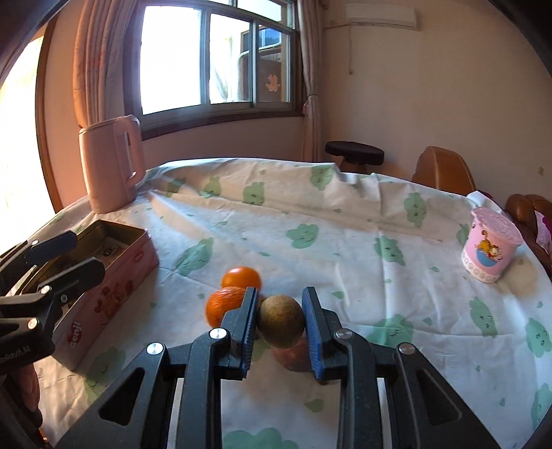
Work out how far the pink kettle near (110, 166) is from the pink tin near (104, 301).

It's about 349 millimetres.

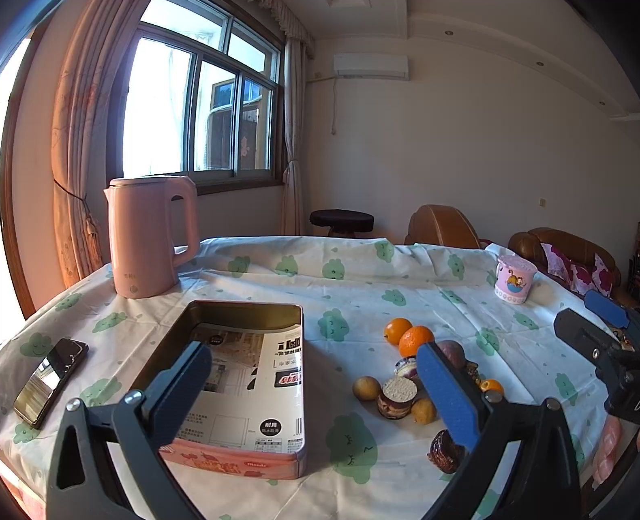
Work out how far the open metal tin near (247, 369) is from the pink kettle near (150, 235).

It's about 294 millimetres.

